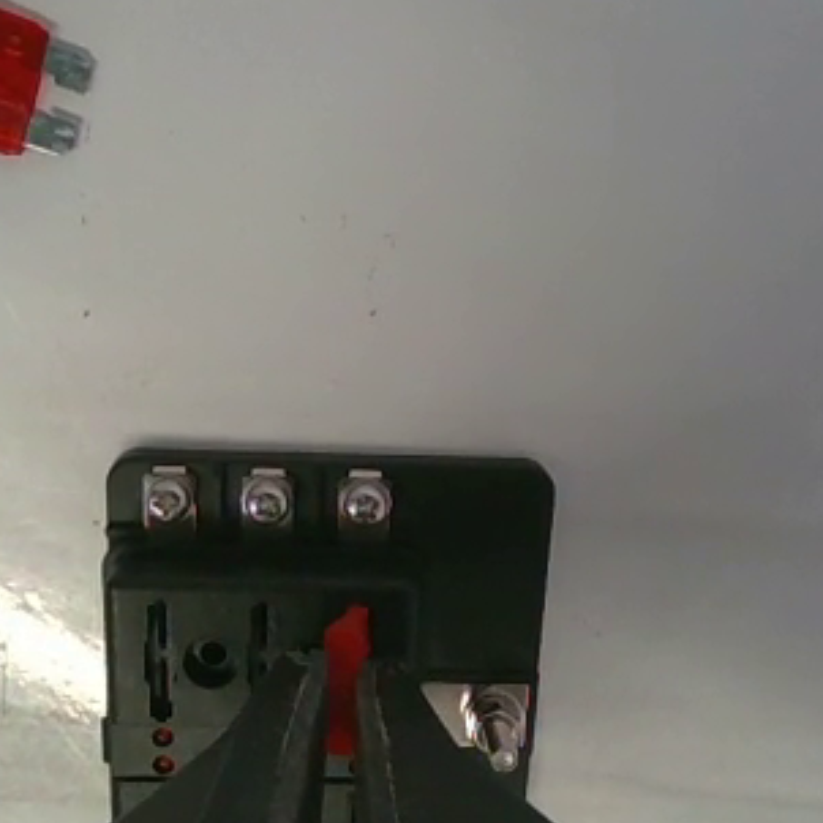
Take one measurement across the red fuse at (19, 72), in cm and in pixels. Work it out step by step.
Real size ≈ 1.9 cm
Opposite edges: (3, 150), (32, 17)
Size in pixels = √((32 - 3)² + (150 - 17)²) = 136 px
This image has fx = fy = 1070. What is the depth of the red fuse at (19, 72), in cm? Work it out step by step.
Distance from the camera = focal length · real size / size in pixels = 1070 · 1.9 / 136 = 14.9 cm
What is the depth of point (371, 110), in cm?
15.6
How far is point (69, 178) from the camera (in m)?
0.16
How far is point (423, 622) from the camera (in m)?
0.17
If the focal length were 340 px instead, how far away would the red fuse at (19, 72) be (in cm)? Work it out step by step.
Distance from the camera = focal length · real size / size in pixels = 340 · 1.9 / 136 = 4.8 cm
